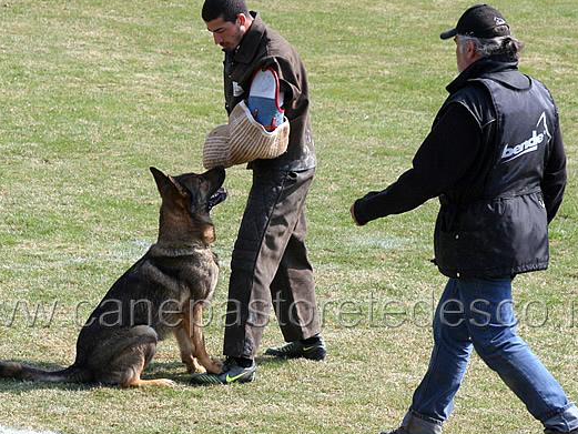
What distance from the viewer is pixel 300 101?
449 inches

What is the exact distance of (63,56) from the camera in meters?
33.3

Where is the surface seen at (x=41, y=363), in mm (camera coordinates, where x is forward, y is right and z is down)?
(11898, -1566, 927)

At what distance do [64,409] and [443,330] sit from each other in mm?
2347

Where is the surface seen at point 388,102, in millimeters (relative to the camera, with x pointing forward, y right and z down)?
(31008, 1647, -1884)

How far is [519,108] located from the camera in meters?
8.42

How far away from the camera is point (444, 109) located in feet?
27.7

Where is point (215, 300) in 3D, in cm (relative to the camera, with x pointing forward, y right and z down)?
(1454, -57, 64)

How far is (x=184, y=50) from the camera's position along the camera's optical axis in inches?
1415

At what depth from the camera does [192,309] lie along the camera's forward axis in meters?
11.7

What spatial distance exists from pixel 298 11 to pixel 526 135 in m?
33.9

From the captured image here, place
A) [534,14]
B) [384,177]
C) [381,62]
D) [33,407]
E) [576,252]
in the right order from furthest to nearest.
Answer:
[534,14], [381,62], [384,177], [576,252], [33,407]

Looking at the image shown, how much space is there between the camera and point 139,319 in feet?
37.1

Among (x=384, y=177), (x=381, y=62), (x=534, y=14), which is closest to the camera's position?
(x=384, y=177)

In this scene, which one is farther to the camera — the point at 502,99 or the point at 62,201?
the point at 62,201

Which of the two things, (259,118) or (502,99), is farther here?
(259,118)

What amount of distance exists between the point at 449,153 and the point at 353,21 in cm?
3350

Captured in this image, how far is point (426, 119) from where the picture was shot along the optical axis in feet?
95.7

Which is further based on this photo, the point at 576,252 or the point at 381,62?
the point at 381,62

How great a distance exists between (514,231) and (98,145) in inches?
653

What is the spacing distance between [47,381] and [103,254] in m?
5.64

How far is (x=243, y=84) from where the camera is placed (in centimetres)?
1114

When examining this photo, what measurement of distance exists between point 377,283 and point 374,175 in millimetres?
7617
